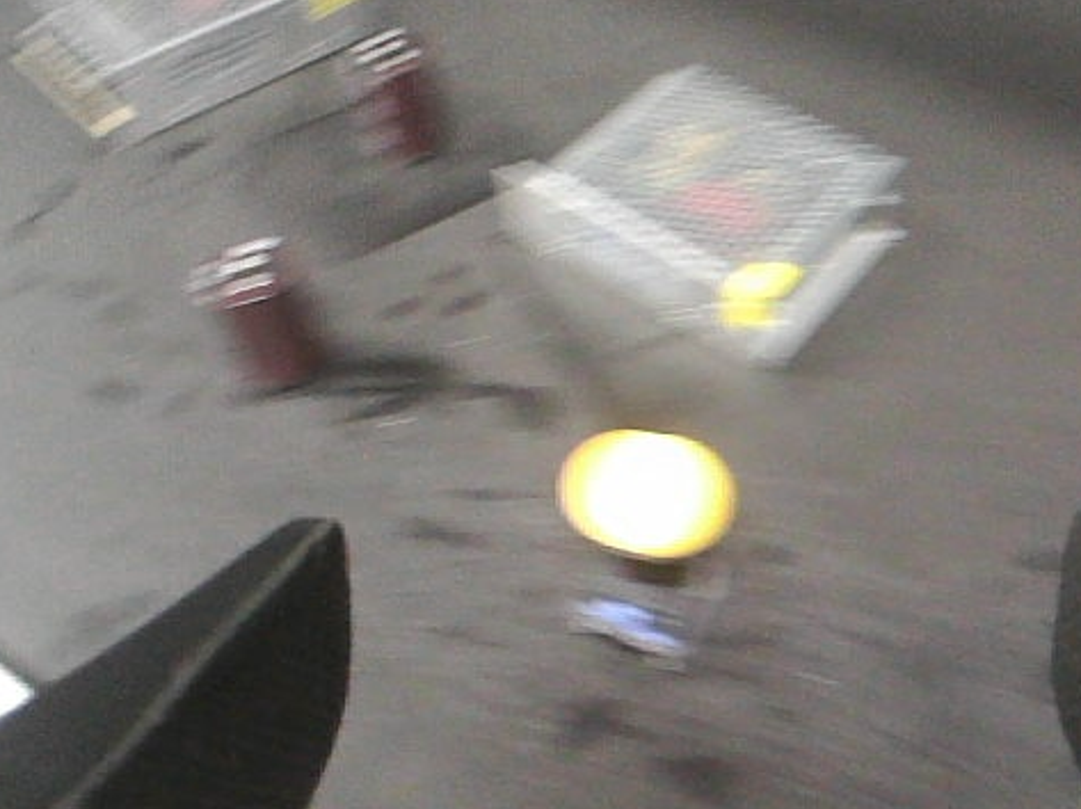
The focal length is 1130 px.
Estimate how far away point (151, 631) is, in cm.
9.1
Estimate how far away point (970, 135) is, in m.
0.53
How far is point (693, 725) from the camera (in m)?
0.34
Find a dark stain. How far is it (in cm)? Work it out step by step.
Position in the image: (702, 775)
Endpoints: (666, 779), (737, 779)
Apparent span = 737 - 666 = 71 px
Real span ≈ 2.1 cm
Distance = focal length * real span / apparent span = 1130 * 2.1 / 71 = 33.4 cm
